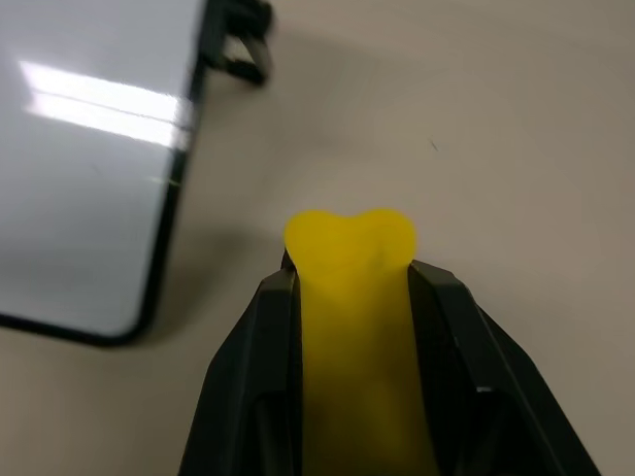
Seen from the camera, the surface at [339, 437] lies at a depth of 3.1 in.
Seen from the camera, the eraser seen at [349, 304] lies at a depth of 3.7 in.
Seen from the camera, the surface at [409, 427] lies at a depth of 3.1 in.
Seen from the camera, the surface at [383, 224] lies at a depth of 4.0 in.
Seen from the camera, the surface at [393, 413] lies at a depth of 3.2 in.
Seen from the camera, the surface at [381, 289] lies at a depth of 3.7 in.
